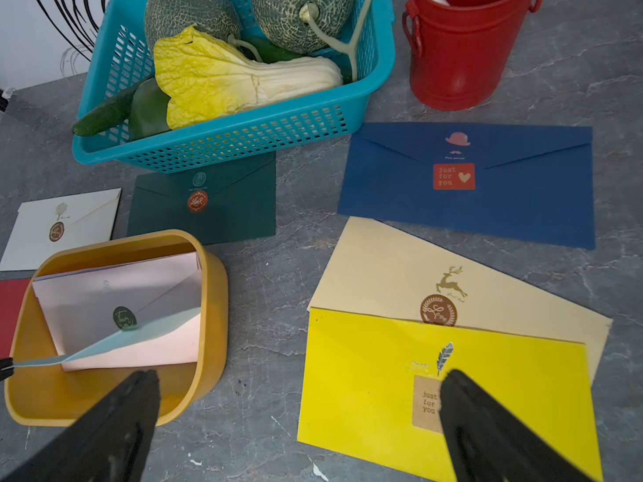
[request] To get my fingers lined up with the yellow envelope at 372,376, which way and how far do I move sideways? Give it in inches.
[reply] 2.6 in right
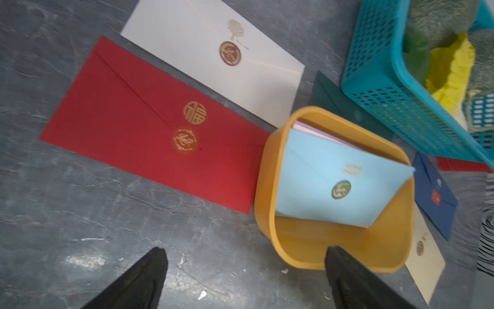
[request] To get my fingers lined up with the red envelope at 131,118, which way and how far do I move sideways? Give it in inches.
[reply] 4.8 in left
